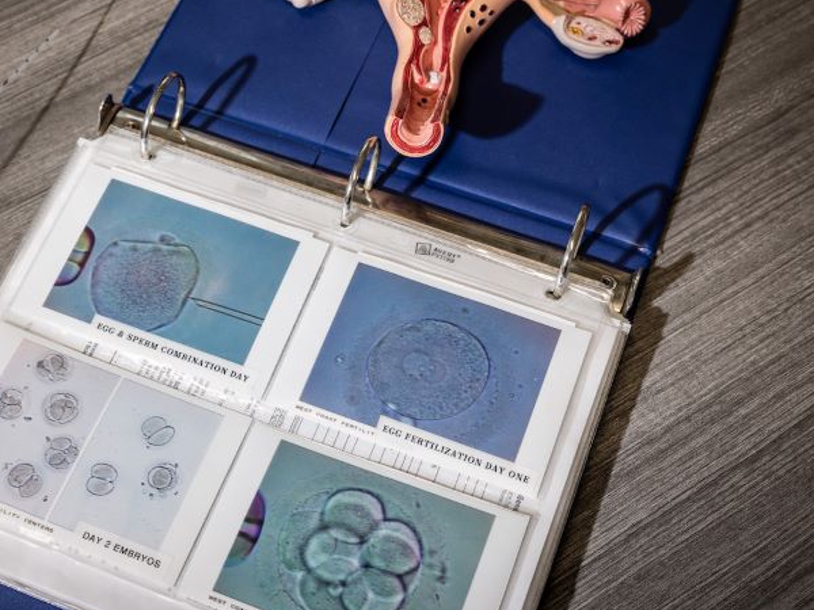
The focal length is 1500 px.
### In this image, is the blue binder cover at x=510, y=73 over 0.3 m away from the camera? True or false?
true

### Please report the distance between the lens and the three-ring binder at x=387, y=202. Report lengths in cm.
Depth: 73.6 cm.

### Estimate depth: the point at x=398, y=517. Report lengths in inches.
Estimated at 26.2 in.

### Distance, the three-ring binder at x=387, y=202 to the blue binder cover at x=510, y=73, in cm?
It comes to 9.7 cm.

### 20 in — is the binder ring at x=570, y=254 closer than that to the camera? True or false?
false

